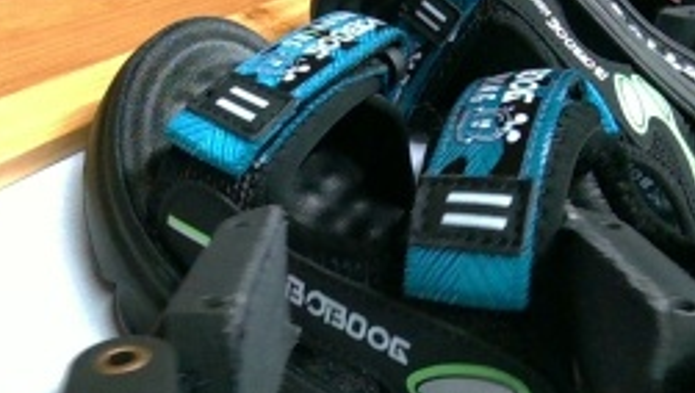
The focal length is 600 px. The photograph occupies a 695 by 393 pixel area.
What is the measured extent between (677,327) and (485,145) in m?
0.050

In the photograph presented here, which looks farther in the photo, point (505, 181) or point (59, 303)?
point (59, 303)

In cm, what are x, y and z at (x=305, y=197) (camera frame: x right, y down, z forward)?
(-0.9, 0.0, 13.4)

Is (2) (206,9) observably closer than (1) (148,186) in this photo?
No

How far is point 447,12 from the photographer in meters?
0.192

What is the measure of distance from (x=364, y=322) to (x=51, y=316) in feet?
0.236

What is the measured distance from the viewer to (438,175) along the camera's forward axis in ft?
0.350

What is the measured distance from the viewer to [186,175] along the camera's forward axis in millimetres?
136

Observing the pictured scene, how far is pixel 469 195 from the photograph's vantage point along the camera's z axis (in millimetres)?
107

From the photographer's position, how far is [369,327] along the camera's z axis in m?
0.120

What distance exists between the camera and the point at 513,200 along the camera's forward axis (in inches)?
3.78

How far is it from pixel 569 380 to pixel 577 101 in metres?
0.056

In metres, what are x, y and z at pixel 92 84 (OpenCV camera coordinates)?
(-0.076, -0.033, 0.182)

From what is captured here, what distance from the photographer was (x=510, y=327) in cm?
9.3

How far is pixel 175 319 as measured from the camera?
2.76 inches

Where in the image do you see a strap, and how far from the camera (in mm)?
[485,195], 102 mm

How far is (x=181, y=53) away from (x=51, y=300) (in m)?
0.076

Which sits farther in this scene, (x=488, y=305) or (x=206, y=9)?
(x=206, y=9)
